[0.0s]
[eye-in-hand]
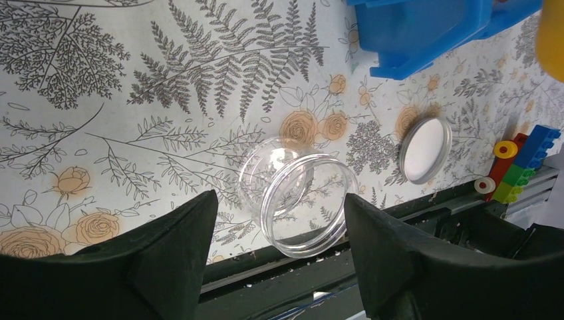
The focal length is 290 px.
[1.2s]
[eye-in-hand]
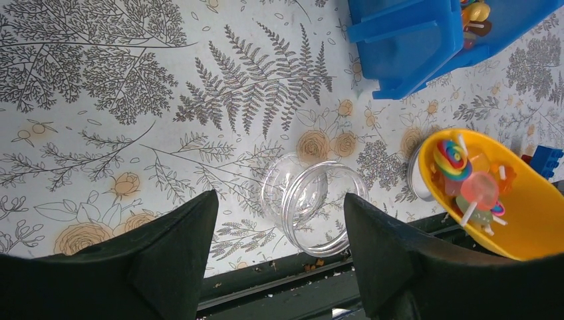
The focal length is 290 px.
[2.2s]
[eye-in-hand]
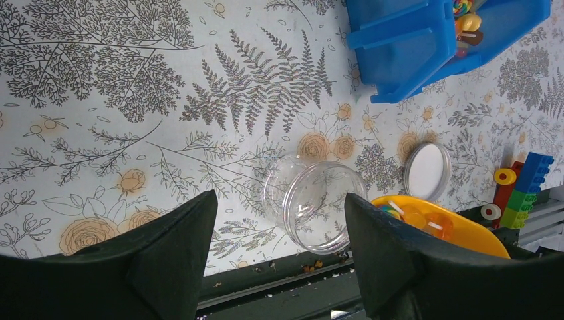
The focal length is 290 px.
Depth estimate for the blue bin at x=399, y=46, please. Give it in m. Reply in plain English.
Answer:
From the lens, the blue bin at x=399, y=46 is about 0.250 m away.
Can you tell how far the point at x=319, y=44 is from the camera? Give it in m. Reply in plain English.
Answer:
The scene depth at the point at x=319, y=44 is 0.289 m.
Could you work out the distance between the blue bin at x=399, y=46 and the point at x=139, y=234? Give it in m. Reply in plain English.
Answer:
The distance from the blue bin at x=399, y=46 to the point at x=139, y=234 is 0.251 m.
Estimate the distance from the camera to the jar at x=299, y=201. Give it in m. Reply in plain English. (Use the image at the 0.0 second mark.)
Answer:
The distance from the camera to the jar at x=299, y=201 is 0.287 m.
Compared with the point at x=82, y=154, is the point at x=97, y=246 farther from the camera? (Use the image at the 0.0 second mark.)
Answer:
no
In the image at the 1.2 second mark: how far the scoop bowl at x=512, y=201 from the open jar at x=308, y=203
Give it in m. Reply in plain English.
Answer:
Measured in 3D, the distance from the scoop bowl at x=512, y=201 to the open jar at x=308, y=203 is 0.173 m.
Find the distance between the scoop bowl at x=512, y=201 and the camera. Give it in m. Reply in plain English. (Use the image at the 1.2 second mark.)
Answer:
Judging by eye, the scoop bowl at x=512, y=201 is 0.193 m from the camera.
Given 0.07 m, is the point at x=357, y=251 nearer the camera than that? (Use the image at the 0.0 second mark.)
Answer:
no
